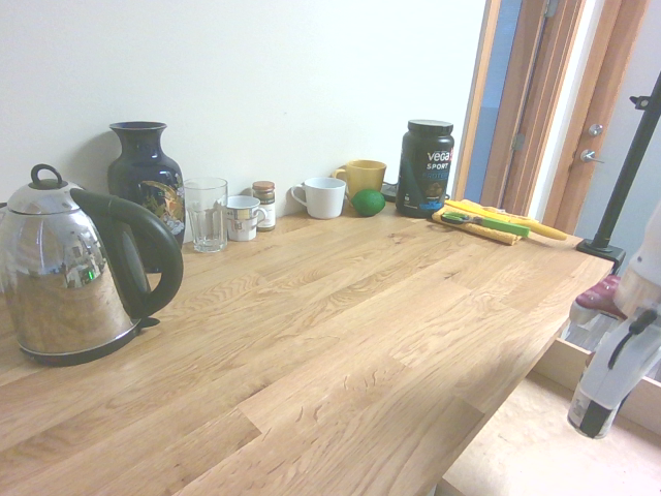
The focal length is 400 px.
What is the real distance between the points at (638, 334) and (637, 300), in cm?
3.8
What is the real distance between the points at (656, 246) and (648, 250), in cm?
1.2
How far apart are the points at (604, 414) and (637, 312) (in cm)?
14.4
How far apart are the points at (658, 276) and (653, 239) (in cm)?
3.7
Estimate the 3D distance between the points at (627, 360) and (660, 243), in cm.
11.8
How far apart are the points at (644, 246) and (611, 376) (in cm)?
13.8
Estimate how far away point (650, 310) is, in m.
0.406
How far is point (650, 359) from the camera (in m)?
0.424
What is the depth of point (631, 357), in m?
0.386
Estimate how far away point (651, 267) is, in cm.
40.3
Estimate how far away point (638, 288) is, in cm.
41.4
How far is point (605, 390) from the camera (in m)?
0.404
